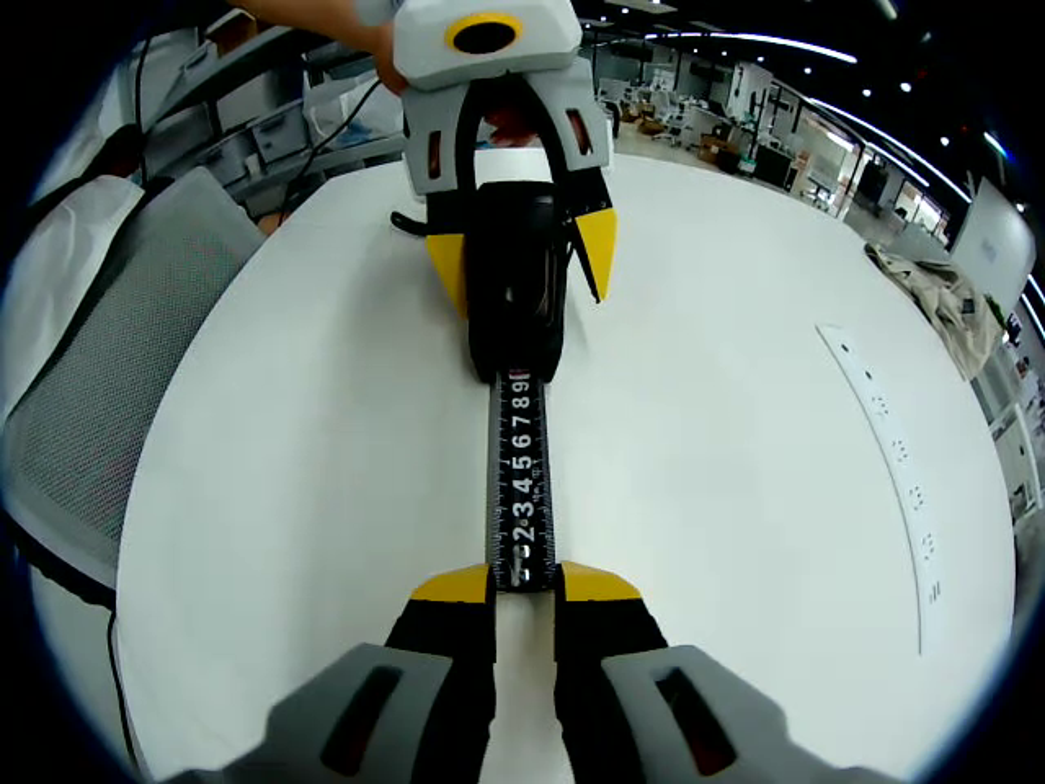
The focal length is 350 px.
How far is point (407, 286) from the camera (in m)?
0.224
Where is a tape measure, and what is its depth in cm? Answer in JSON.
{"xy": [520, 554], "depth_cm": 11.7}
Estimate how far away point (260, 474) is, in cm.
14.1
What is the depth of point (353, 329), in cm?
20.0
